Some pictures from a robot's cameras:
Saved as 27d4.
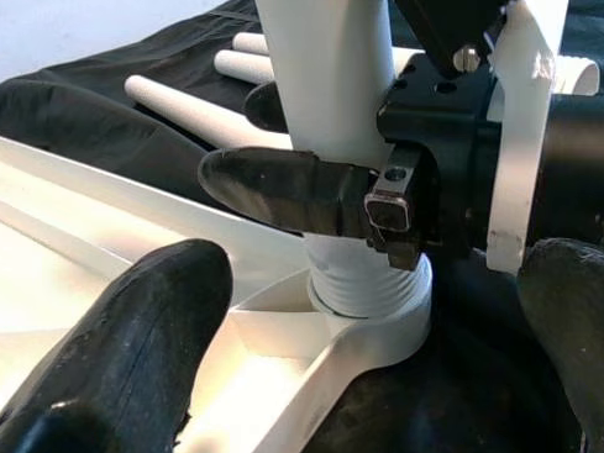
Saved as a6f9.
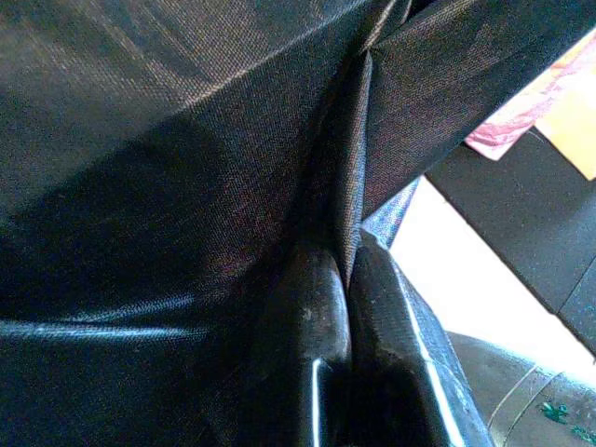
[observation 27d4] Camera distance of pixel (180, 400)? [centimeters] 8
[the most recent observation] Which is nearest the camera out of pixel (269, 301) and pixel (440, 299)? pixel (269, 301)
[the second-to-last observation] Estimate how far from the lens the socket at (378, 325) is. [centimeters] 20
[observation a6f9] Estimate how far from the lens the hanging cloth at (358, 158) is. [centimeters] 8
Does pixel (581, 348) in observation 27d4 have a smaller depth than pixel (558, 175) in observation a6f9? Yes
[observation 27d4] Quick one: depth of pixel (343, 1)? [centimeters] 13
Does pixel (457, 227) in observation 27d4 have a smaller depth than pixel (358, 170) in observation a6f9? No
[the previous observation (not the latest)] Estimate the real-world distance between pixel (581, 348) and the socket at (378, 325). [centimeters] 12
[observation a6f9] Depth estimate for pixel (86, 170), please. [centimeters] 7
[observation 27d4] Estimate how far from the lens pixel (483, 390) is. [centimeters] 19
